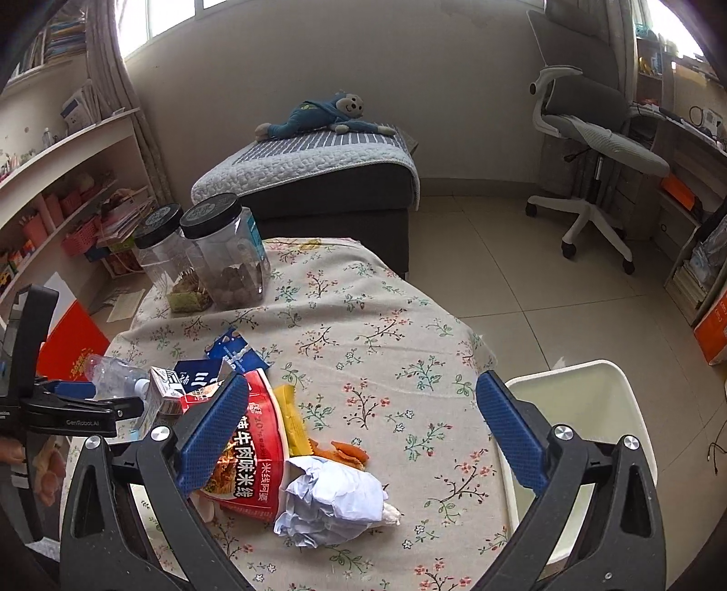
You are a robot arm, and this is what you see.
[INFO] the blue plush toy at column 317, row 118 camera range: 75.0 centimetres.
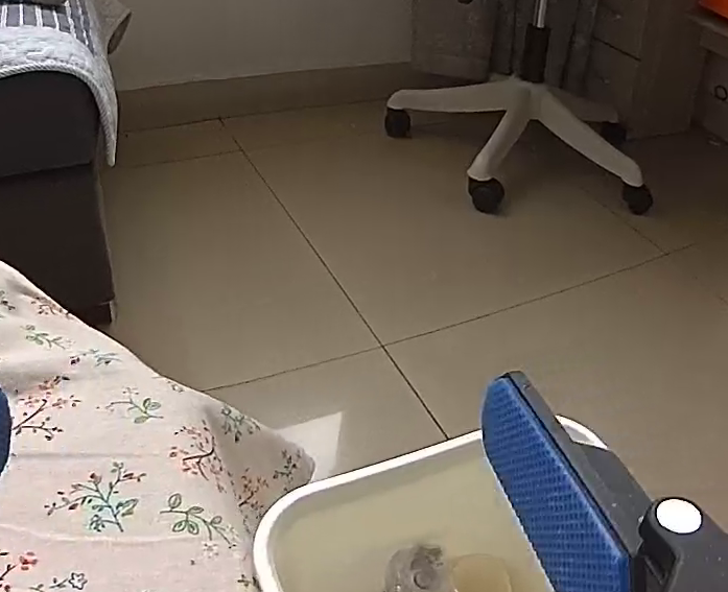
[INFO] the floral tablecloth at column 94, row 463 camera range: 33.6 centimetres.
